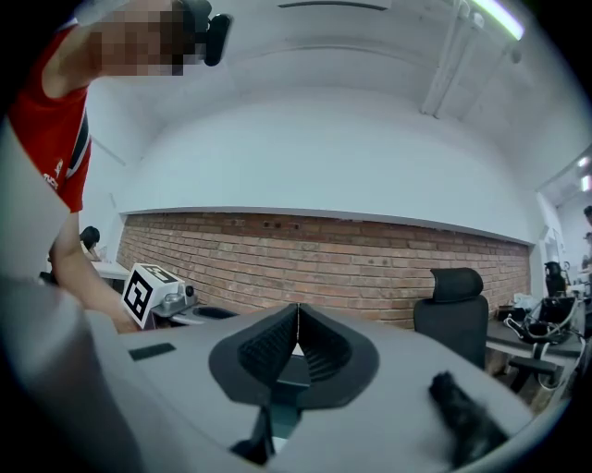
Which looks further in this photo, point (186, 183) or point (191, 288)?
point (186, 183)

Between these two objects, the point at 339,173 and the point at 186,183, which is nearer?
the point at 339,173

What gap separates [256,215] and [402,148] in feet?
3.85

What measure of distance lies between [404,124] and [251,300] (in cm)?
186.3

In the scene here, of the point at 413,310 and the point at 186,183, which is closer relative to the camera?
the point at 413,310

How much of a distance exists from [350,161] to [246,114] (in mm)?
1184

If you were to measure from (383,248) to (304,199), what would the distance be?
54.1cm

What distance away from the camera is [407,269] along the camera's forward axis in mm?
690

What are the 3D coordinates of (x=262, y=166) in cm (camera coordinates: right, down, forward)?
(-22.9, -45.7, 84.8)

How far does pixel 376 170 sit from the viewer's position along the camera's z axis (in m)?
0.75

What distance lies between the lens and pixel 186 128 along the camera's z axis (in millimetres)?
1264

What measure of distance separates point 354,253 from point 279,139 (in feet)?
3.10

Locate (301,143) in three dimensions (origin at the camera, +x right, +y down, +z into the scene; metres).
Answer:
(0.027, -0.648, 0.872)

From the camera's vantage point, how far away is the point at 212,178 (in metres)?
0.89

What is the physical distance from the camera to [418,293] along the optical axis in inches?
25.18

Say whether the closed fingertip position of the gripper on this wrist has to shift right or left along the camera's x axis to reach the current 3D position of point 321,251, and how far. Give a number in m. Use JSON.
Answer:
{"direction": "right", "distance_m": 0.146}

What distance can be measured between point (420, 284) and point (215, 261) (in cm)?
131.6

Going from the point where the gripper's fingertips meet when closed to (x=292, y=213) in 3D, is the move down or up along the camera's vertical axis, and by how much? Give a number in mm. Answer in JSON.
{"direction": "up", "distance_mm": 182}

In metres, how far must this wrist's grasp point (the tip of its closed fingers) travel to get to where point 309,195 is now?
0.70

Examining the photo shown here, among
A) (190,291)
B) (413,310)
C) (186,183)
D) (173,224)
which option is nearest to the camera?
(190,291)

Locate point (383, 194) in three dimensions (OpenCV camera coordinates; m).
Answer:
(0.484, -0.235, 0.696)

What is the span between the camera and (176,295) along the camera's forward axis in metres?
0.16

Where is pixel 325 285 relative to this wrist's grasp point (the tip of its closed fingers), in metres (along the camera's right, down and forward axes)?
(0.161, 0.216, 0.629)

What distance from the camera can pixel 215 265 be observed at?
2.801 feet

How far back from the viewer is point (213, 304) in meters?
0.78

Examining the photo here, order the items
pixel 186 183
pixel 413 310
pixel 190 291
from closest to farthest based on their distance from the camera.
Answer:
pixel 190 291 → pixel 413 310 → pixel 186 183

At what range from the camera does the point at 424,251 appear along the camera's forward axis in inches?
27.44
